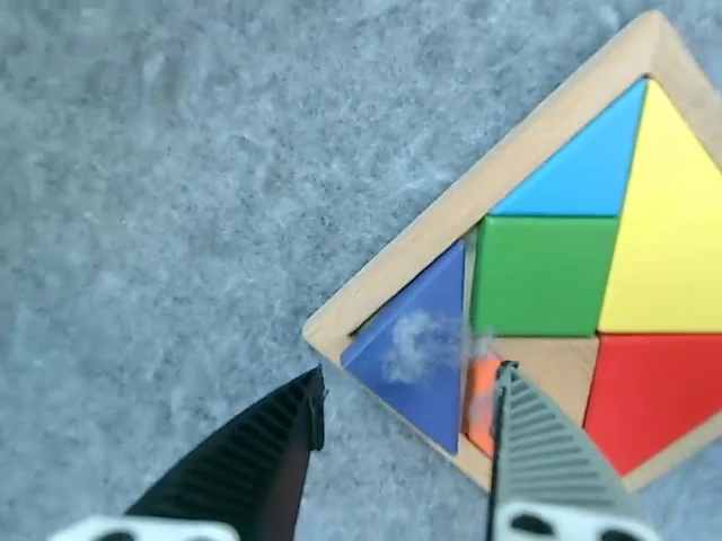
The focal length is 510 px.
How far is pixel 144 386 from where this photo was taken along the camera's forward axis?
6.68 inches

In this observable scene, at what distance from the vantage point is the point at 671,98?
0.388 ft

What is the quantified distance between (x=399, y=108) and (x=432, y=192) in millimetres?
24

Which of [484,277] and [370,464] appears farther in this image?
[370,464]

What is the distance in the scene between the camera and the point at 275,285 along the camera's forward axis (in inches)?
5.96

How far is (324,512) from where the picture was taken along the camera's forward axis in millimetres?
196

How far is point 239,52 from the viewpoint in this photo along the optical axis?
122 mm

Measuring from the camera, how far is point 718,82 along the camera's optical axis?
4.82 inches

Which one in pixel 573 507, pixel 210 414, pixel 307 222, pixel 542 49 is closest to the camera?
pixel 573 507

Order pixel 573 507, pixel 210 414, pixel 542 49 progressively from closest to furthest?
pixel 573 507
pixel 542 49
pixel 210 414

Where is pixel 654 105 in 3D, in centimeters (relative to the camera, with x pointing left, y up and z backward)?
(-6.8, 3.8, -11.9)

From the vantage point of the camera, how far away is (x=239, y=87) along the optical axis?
0.412 ft

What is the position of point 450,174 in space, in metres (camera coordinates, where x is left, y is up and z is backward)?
(-0.023, 0.025, -0.135)

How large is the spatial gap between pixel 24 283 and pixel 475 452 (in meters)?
0.15

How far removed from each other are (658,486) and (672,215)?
112 mm

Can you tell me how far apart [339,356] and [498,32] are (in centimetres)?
9.7

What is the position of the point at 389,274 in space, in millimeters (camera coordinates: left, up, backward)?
(-8, -1, -141)

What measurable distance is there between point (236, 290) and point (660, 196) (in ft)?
0.39

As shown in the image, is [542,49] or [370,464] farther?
[370,464]

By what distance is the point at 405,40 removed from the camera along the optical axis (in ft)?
0.39

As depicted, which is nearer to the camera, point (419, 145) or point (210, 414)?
point (419, 145)

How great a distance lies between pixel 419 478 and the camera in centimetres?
18.7
